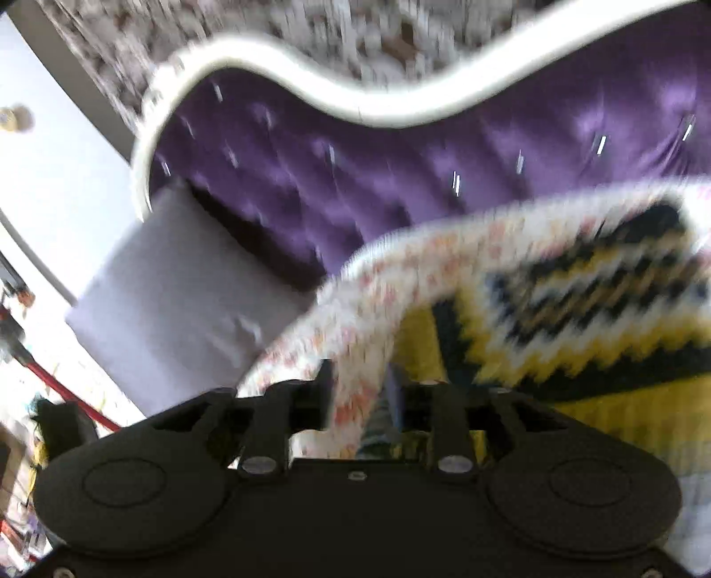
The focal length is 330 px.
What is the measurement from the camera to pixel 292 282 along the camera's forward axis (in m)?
0.551

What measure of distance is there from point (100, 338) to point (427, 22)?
0.662 metres

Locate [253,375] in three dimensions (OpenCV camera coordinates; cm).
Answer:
(-16.0, 12.4, 47.0)

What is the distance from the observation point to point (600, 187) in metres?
0.235

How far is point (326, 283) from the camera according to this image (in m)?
0.579

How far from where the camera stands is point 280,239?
1.867 feet

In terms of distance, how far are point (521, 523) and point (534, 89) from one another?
0.326 meters

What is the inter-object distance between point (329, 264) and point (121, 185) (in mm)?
571

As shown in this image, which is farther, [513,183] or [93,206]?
[93,206]

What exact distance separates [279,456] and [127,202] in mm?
823

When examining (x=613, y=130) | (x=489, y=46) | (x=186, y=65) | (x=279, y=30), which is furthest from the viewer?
(x=186, y=65)

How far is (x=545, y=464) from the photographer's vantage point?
0.051 metres

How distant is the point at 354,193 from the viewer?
464mm

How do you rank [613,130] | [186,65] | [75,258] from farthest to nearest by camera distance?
[75,258] → [186,65] → [613,130]

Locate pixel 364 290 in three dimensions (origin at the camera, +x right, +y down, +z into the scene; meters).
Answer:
(0.006, -0.004, 0.431)

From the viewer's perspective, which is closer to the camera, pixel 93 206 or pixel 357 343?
pixel 357 343

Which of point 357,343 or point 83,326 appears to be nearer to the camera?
point 357,343

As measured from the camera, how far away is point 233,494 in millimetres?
48

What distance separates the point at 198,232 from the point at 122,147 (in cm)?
42.7

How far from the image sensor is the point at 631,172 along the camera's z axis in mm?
205

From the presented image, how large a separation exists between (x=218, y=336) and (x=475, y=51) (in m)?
0.510

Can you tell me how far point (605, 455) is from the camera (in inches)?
1.92

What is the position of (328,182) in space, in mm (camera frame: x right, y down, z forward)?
(-47, -164, 474)
